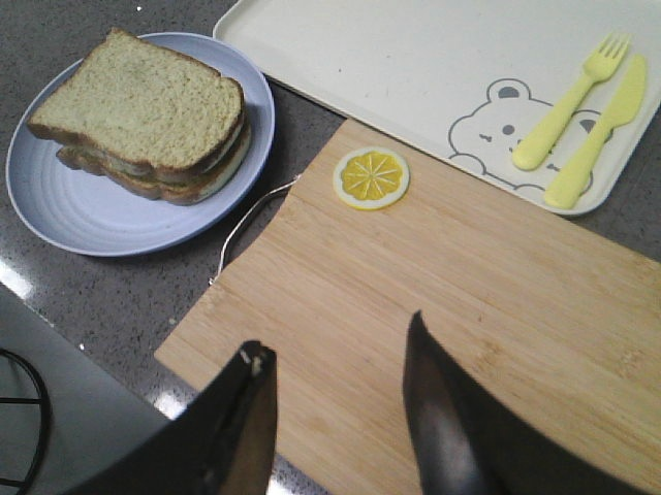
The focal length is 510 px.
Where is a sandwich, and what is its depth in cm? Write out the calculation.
Pixel: (146, 118)
Edges: (61, 84), (242, 156)
Size in the image = sqrt((242 - 61)^2 + (156 - 84)^2) = 195 px
Actual size: about 15.1 cm
Distance from the camera = focal length * actual size / size in the image = 510 * 15.1 / 195 = 39.5 cm
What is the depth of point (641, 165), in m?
0.39
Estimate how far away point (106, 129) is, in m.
0.39
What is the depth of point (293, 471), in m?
0.32
